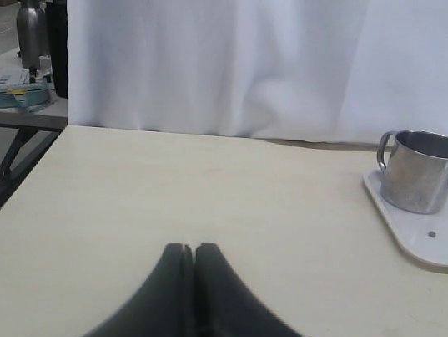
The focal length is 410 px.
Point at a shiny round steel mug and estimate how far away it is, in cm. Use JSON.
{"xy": [420, 171], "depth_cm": 49.6}
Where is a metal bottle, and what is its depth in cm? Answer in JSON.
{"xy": [32, 37], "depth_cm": 101.2}
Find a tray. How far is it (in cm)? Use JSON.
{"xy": [433, 238], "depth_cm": 49.0}
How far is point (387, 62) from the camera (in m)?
0.622
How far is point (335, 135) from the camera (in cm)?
68.2
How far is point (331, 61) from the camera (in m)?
0.624
